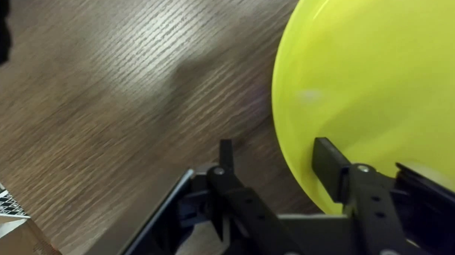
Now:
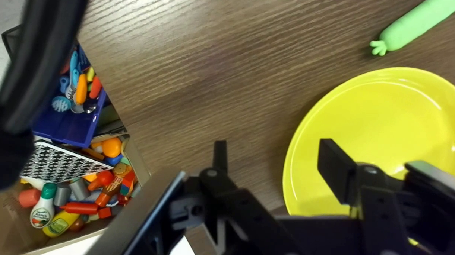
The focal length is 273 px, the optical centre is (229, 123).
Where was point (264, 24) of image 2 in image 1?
out of view
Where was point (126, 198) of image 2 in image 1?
hidden
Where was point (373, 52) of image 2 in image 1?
out of view
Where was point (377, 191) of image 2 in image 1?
on the gripper
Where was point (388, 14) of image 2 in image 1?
out of view
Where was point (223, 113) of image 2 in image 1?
[26, 40]
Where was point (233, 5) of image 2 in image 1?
out of view
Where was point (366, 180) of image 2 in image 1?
on the gripper
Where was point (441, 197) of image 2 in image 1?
on the gripper
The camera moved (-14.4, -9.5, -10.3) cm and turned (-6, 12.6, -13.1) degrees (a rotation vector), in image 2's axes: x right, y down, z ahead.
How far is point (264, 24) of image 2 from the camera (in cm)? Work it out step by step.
In image 1: out of view, so can't triangulate
Depth by eye ≈ 22.5 cm
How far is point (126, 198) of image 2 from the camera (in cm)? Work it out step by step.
In image 1: hidden, so can't triangulate
Depth by eye ≈ 84.0 cm
